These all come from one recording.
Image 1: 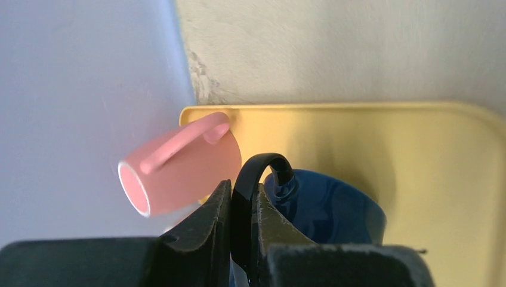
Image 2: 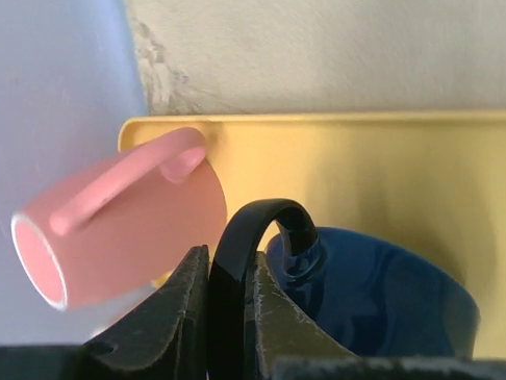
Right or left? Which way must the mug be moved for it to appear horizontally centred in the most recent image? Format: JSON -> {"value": "right"}
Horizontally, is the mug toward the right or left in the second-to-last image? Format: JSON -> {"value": "left"}
